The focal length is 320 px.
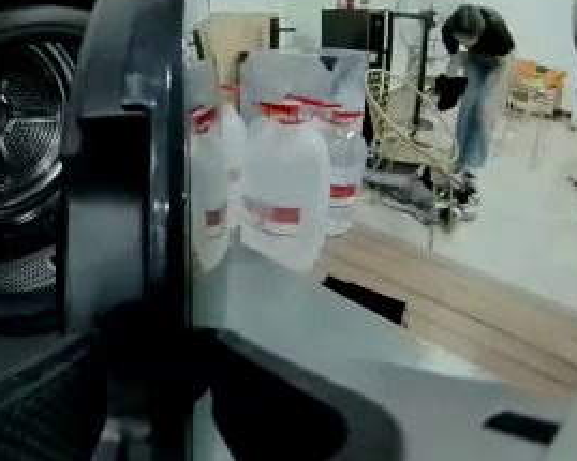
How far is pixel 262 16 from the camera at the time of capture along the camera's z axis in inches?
62.46

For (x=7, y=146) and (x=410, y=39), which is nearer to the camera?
(x=7, y=146)

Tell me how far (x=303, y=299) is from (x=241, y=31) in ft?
4.46

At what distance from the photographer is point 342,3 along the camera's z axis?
211.1 cm

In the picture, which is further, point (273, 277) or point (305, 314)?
point (273, 277)

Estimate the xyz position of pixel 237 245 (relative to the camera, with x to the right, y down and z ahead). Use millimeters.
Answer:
(-165, 52, 1078)

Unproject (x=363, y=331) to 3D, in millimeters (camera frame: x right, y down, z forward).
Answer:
(187, 243, 834)

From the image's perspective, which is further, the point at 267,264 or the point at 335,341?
the point at 267,264

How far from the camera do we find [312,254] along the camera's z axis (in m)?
1.11

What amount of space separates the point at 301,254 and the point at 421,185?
1.22 metres

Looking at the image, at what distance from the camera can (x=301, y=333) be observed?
2.583 feet

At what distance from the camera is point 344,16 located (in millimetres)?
2075

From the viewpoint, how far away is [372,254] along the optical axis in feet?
4.47

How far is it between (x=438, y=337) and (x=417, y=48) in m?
2.42

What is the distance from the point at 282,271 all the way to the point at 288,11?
199.1 centimetres

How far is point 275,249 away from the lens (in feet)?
3.39

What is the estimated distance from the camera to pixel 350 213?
5.049 feet

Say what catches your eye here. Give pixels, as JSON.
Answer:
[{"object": "door", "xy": [142, 97]}]
